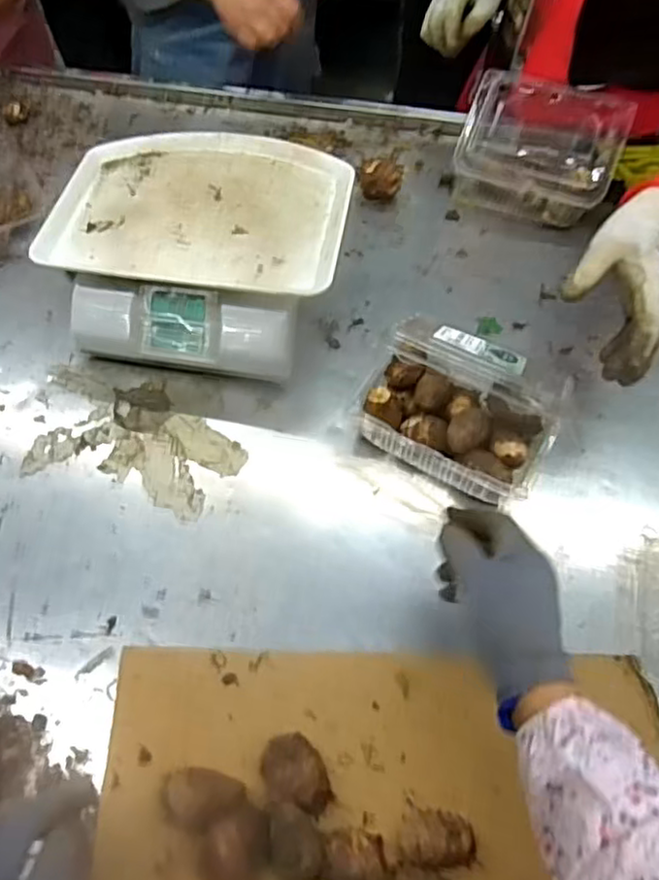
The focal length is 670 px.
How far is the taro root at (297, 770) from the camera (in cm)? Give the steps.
Endpoints: (297, 732), (298, 809)
Physical size ≈ 5.6 cm
Size in the image = sqrt((298 - 297)^2 + (809 - 732)^2) = 77 px
Distance from the camera = focal length * physical size / size in the image = 670 * 5.6 / 77 = 48.7 cm
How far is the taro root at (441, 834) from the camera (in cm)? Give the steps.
Endpoints: (396, 839), (476, 839)
Physical size ≈ 5.5 cm
Size in the image = 476 - 396 = 80 px
Distance from the camera = focal length * physical size / size in the image = 670 * 5.5 / 80 = 46.1 cm
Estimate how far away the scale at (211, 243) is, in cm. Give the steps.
Endpoints: (29, 258), (339, 258)
Physical size ≈ 34.1 cm
Size in the image = 339 - 29 = 310 px
Distance from the camera = focal length * physical size / size in the image = 670 * 34.1 / 310 = 73.7 cm
